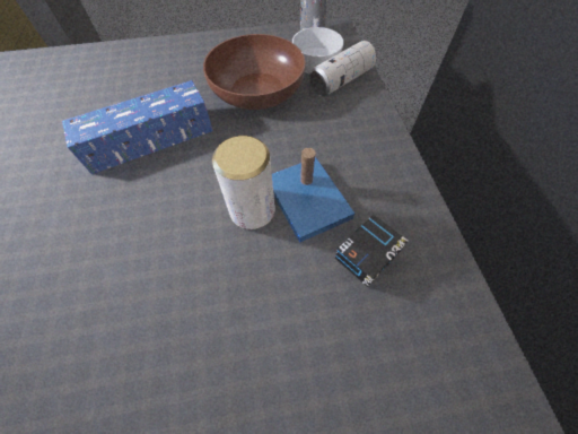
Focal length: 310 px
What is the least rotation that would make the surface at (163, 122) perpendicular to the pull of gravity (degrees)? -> 89
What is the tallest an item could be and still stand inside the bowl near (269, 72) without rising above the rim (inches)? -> 2.2
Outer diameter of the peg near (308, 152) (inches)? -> 0.7
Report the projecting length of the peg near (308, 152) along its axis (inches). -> 2.3
